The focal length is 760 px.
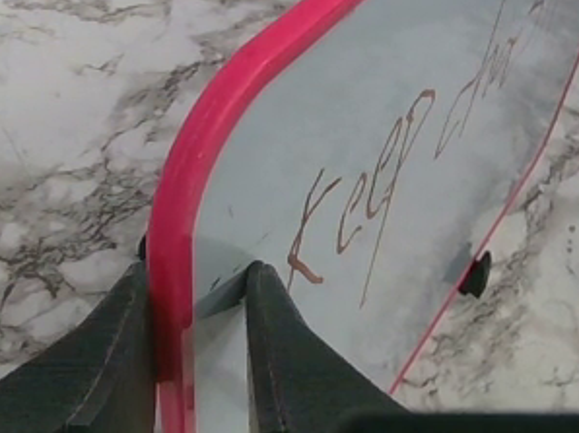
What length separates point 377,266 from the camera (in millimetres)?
252

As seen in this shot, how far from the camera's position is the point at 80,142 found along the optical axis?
41.3 centimetres

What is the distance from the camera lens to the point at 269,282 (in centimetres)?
13.2

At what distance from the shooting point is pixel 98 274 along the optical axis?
38.7 centimetres

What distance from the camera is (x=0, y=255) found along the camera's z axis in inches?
14.48

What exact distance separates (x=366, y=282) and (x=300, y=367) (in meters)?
0.156

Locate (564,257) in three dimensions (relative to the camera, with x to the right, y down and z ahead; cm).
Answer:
(19.6, 2.9, 56.0)

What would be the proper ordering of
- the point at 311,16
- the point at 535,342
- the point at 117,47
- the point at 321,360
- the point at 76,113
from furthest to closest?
the point at 535,342
the point at 117,47
the point at 76,113
the point at 311,16
the point at 321,360

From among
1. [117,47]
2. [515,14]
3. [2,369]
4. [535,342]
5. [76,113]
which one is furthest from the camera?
[535,342]

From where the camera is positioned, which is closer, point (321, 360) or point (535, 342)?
point (321, 360)

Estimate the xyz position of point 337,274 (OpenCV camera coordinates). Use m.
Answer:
(0.013, 0.016, 0.210)

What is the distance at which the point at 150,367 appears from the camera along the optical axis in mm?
93

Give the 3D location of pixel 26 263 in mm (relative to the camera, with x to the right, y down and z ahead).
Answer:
(-131, 23, 372)

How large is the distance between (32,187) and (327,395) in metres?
0.336

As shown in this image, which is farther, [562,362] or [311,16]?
[562,362]

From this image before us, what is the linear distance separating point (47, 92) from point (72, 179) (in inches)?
2.18

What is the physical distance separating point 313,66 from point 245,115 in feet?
0.066

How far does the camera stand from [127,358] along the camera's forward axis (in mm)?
99

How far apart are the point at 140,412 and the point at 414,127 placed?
0.150m

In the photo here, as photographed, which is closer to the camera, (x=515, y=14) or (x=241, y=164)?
(x=241, y=164)

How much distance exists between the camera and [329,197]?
171 millimetres

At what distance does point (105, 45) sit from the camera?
1.467ft

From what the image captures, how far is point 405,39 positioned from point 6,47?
12.45 inches
